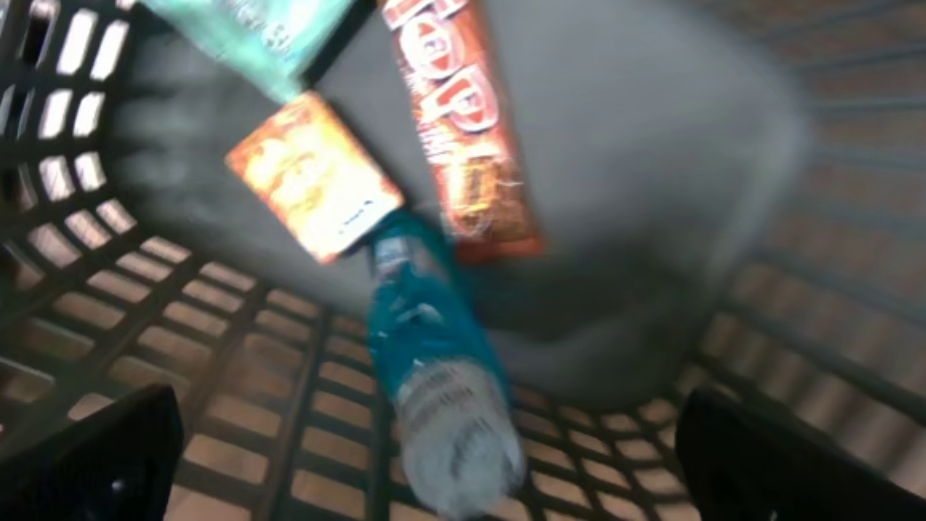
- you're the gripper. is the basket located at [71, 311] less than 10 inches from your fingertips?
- Yes.
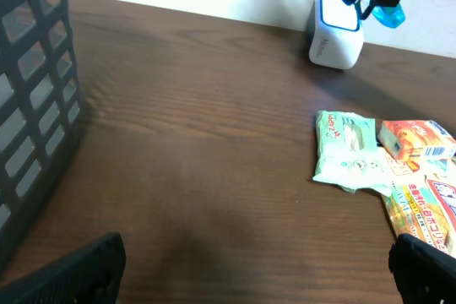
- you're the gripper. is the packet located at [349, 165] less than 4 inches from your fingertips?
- No.
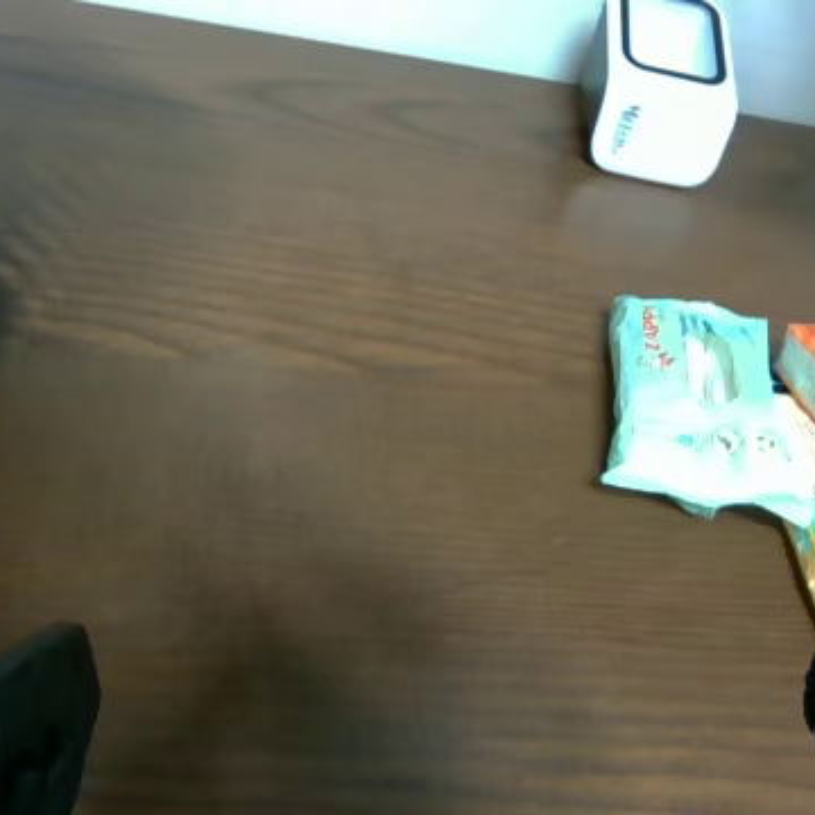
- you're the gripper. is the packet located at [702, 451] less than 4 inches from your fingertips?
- No.
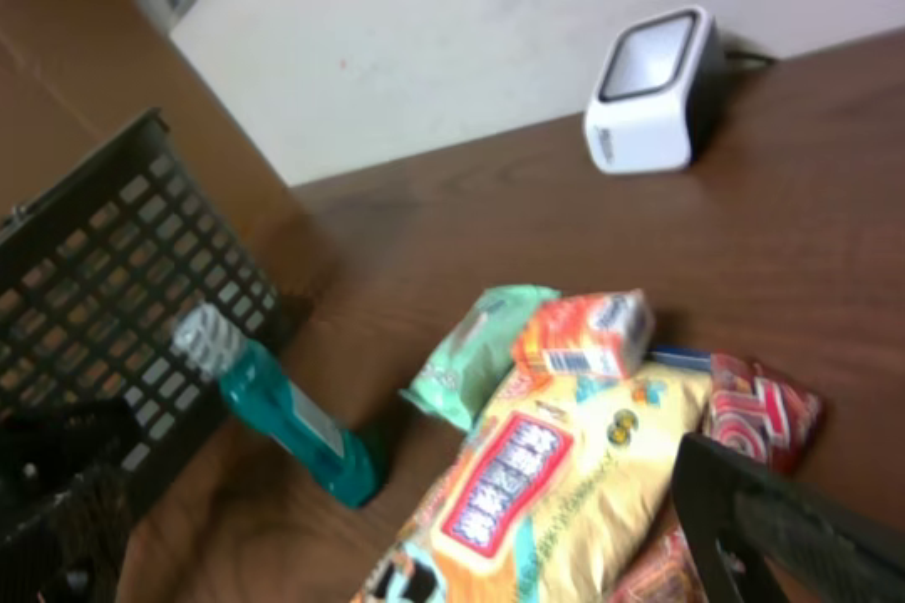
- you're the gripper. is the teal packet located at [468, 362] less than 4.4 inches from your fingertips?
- No.
